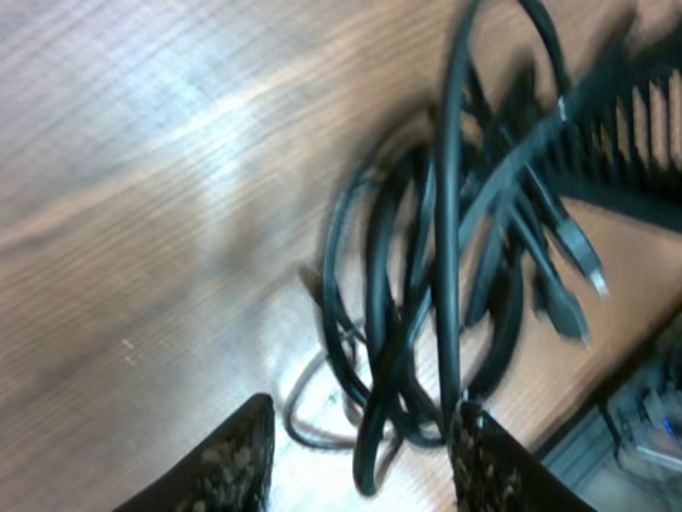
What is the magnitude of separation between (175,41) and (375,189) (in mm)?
146

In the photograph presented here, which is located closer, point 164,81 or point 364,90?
point 164,81

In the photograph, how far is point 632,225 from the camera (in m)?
0.401

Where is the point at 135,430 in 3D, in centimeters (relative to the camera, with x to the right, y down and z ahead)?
(-12.2, 10.4, 28.3)

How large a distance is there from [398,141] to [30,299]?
23.6cm

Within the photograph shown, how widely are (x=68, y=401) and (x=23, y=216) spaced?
10.5cm

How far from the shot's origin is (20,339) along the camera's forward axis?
10.11 inches

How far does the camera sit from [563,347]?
1.285ft

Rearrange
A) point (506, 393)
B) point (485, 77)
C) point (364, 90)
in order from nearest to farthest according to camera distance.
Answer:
point (364, 90) < point (485, 77) < point (506, 393)

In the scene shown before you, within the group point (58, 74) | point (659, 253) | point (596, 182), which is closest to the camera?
point (596, 182)

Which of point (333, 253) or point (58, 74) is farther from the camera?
point (333, 253)

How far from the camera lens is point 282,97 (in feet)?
0.931

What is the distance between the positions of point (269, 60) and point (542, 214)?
7.75 inches

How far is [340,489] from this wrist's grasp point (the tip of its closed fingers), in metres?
0.278

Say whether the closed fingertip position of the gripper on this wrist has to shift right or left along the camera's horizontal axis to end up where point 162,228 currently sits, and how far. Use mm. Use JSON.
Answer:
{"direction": "left", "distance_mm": 107}

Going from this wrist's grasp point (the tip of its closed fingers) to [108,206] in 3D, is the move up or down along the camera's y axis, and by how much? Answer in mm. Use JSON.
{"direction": "up", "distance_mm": 61}

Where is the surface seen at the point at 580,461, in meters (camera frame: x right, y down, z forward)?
(0.216, 0.185, 0.399)

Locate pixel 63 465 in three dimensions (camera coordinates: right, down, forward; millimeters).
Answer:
(-159, 120, 273)

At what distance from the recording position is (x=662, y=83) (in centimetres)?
11.8

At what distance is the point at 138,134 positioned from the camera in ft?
0.858

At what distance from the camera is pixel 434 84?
31.6 cm

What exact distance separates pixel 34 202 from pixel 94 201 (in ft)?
0.090

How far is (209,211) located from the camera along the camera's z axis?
27.9cm

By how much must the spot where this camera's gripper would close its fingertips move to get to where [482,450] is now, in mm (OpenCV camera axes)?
(17, -3, -23)

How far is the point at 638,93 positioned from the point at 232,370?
0.852 ft

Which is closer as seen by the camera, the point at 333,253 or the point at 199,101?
the point at 199,101

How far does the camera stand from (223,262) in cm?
28.6
